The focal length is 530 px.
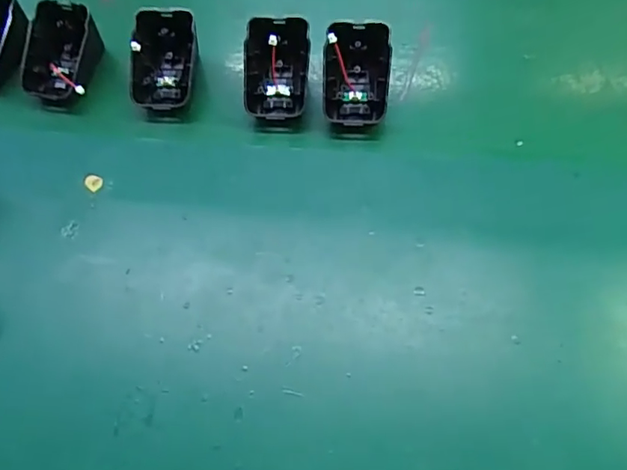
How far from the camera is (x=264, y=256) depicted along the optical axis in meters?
0.323

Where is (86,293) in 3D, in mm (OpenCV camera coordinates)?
(-135, 34, 318)

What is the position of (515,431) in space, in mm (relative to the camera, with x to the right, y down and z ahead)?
(103, 100, 272)

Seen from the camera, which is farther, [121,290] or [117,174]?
[117,174]

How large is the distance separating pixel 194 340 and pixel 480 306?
0.163m

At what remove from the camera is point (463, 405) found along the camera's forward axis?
0.278 metres

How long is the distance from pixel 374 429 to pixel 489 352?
2.96 inches

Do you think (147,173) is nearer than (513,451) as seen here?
No

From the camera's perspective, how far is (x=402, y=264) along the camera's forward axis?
12.37 inches

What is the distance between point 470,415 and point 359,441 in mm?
59

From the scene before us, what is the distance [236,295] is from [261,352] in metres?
0.037

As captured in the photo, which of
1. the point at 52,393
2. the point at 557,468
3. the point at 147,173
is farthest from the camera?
the point at 147,173

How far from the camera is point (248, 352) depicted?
0.980 ft

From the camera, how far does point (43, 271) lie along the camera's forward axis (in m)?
0.323

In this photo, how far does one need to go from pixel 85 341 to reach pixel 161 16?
227 millimetres

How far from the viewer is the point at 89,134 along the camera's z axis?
38.6 cm

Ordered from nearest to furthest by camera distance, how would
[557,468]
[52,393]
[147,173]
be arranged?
[557,468], [52,393], [147,173]

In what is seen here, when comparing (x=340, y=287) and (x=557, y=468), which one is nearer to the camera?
(x=557, y=468)

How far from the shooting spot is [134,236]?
332mm

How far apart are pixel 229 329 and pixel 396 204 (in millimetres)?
126

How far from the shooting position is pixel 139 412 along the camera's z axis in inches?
11.23

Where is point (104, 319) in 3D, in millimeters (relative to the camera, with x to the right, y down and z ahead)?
(-122, 49, 311)

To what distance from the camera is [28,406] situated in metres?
0.291
